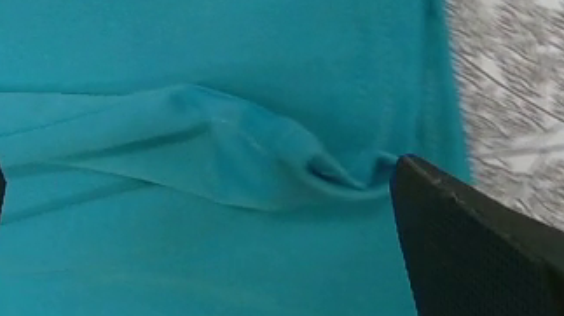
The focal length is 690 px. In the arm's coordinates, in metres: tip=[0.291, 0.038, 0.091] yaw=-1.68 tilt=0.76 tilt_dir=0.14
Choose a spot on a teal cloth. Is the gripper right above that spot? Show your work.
Teal cloth: pixel (198, 86)
Spot straight below the gripper: (251, 110)
Error right in the image ≈ -0.018 m
Error up in the image ≈ 0.007 m
Image right, in the arm's axes = (cos(yaw), sin(yaw)) = (cos(-1.68), sin(-1.68)) = (-0.109, -0.994)
Image up, in the arm's axes = (-sin(yaw), cos(yaw)) = (0.994, -0.109)
Move = error right · image right + error up · image up = -0.018 · (-0.109, -0.994) + 0.007 · (0.994, -0.109) = (0.009, 0.017) m
New position = tip + move = (0.291, 0.038) + (0.009, 0.017) = (0.300, 0.055) m
Length of the move = √(0.009² + 0.017²) = 0.019 m
Lined up (within 0.02 m)? 0.019 < 0.02, so yes
